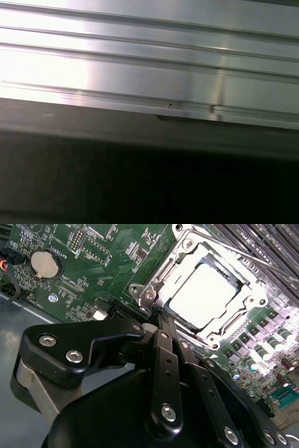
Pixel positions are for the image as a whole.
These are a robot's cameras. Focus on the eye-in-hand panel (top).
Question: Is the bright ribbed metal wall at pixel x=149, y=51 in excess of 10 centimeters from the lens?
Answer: Yes.

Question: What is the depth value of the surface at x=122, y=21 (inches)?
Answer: It's 7.3 inches away.

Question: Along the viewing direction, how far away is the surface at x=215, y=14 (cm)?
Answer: Somewhere near 18.4 centimeters.

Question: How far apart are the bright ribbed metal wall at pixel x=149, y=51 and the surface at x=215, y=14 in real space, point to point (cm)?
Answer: ~7.5 centimeters

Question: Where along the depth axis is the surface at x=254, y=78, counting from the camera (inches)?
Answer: 7.9 inches.

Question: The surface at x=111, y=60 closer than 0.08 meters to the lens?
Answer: No.

